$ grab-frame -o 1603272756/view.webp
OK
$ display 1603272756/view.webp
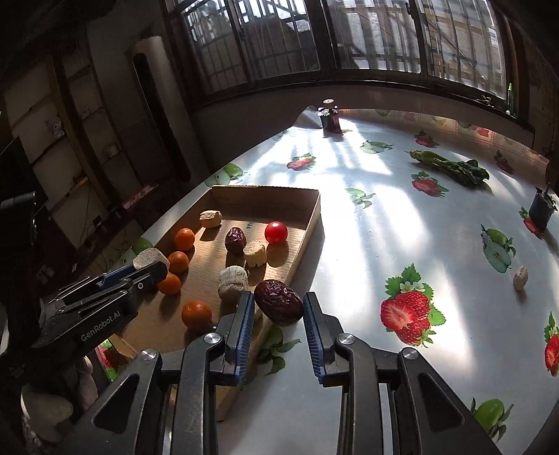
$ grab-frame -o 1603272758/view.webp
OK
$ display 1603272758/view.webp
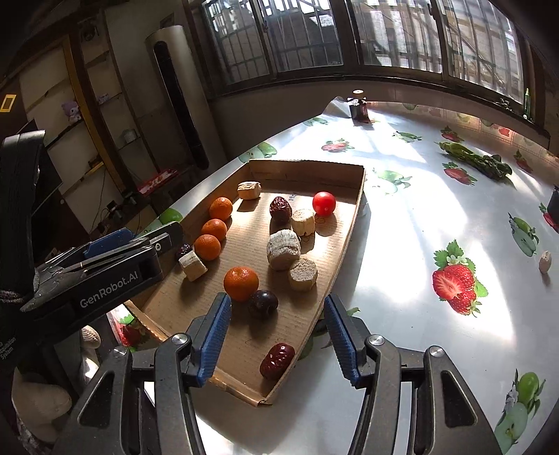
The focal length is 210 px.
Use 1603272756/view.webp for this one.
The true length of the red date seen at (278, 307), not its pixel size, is 31 millimeters.
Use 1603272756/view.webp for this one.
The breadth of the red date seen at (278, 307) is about 21 millimeters.
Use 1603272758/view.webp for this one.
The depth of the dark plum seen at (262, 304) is 176 millimeters.
